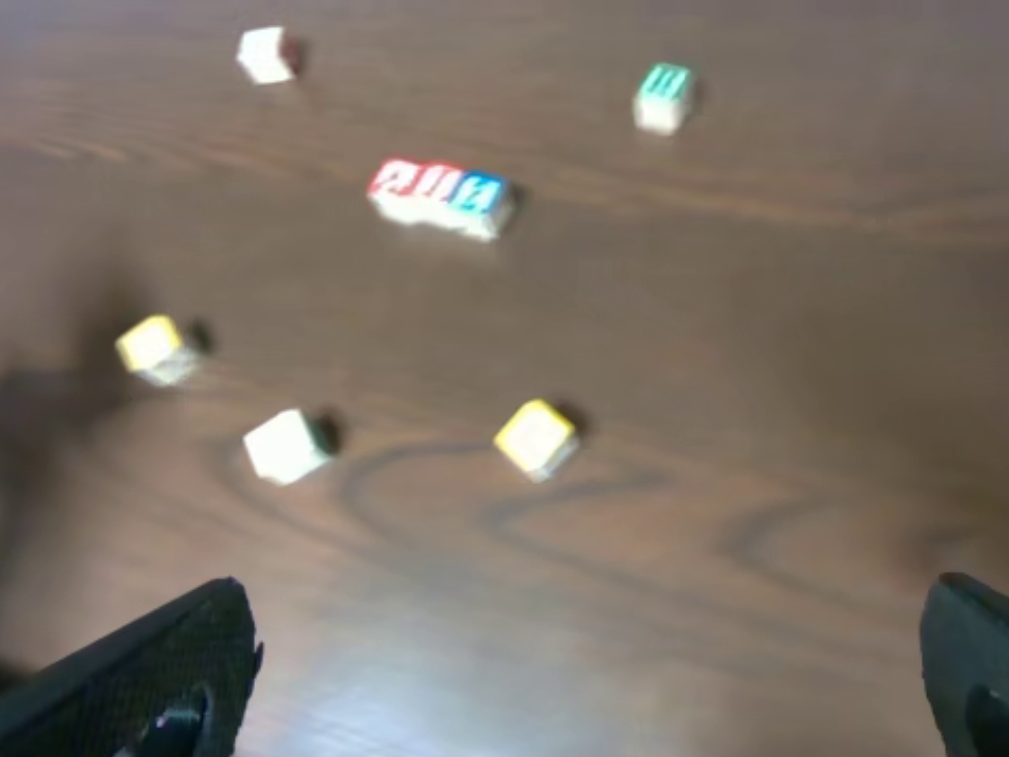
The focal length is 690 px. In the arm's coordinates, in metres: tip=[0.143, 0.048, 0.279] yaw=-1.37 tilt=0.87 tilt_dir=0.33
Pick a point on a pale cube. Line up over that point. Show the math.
Pale cube: at (162, 359)
Going straight down, the gripper lands at: (661, 676)
Error right in the picture ≈ -0.318 m
Error up in the picture ≈ 0.187 m
Picture right, in the arm's axes = (cos(yaw), sin(yaw)) = (cos(-1.37), sin(-1.37)) = (0.199, -0.980)
Picture up, in the arm's axes = (-sin(yaw), cos(yaw)) = (0.980, 0.199)
Move = error right * picture right + error up * picture up = -0.318 * (0.199, -0.980) + 0.187 * (0.980, 0.199) = (0.120, 0.349) m
New position = tip + move = (0.143, 0.048) + (0.120, 0.349) = (0.263, 0.397) m
Distance to move = sqrt(0.120^2 + 0.349^2) = 0.369 m
Lined up before the move (within 0.02 m)? 0.369 >= 0.02, so no
